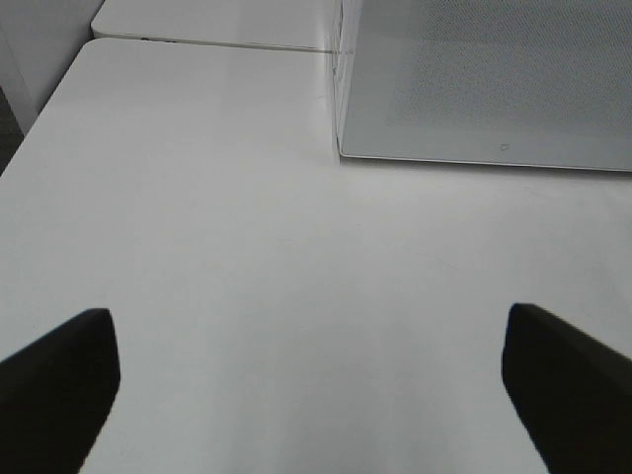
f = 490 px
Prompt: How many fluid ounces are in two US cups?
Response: 16 fluid ounces

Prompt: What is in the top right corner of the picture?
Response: It is a flat grey panel with a finely textured surface.

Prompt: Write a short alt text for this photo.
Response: A bare white surface with a grey textured panel at the back and two dark gripper fingers at the lower edges.

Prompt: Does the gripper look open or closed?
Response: The gripper is open, with its two fingers far apart.

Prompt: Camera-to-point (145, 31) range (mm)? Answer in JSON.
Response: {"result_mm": 704}

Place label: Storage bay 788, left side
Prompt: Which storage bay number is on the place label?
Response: Bay 788

